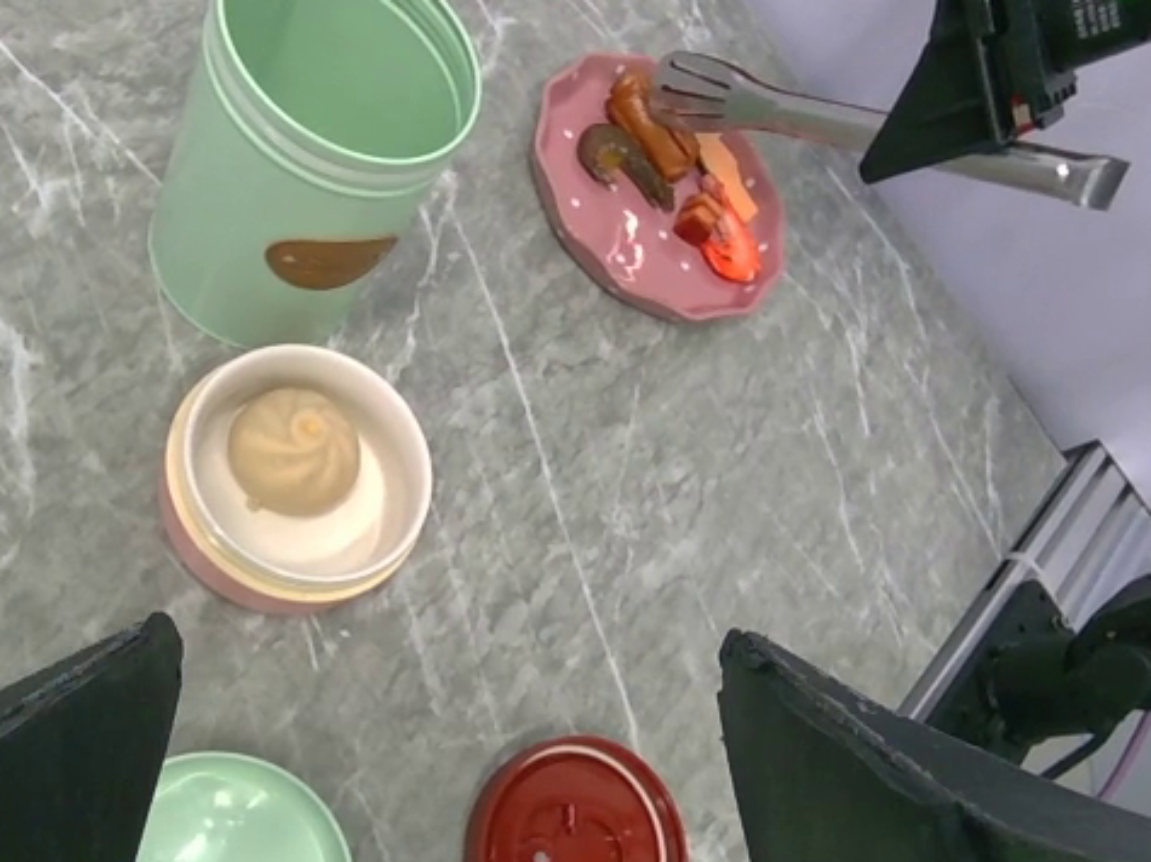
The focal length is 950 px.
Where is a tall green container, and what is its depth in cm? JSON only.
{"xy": [333, 95], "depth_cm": 42.7}
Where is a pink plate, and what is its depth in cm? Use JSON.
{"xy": [619, 238], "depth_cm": 59.4}
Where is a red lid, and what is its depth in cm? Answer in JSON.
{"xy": [575, 843], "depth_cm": 46.4}
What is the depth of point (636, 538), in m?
0.544
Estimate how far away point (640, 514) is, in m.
0.549
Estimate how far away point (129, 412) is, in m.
0.432
